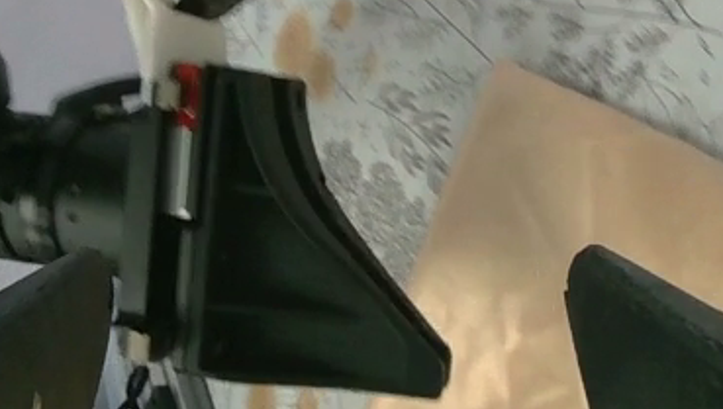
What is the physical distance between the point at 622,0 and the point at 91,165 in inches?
7.84

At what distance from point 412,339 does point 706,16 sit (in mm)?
146

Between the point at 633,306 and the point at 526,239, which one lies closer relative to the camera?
the point at 633,306

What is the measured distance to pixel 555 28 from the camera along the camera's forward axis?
0.339m

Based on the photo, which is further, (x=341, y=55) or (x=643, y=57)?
(x=341, y=55)

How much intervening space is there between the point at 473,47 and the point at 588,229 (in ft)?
0.355

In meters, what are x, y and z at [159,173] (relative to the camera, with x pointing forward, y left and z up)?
(0.261, 0.062, 0.010)

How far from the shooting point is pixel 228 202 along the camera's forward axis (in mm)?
267

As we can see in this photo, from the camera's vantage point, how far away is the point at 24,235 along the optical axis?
28.6 cm

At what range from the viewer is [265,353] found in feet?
0.908

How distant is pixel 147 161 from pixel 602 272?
166 mm

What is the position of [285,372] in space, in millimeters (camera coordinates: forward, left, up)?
(277, 25, -54)

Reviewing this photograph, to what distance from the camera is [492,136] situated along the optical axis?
1.169ft

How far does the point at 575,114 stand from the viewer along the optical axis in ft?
1.059

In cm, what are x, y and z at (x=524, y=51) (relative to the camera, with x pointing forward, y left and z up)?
(35.5, -6.8, 6.4)

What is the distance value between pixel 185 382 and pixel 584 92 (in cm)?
41.6

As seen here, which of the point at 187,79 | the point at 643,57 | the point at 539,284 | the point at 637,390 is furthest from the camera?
the point at 539,284

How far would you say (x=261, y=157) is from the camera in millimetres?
267

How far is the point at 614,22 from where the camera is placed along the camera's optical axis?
31.6cm

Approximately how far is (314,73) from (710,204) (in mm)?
271

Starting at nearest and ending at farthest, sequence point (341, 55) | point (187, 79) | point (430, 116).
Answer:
point (187, 79), point (430, 116), point (341, 55)

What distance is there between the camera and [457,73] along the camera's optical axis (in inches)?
15.35

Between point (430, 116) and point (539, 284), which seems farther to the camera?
point (430, 116)
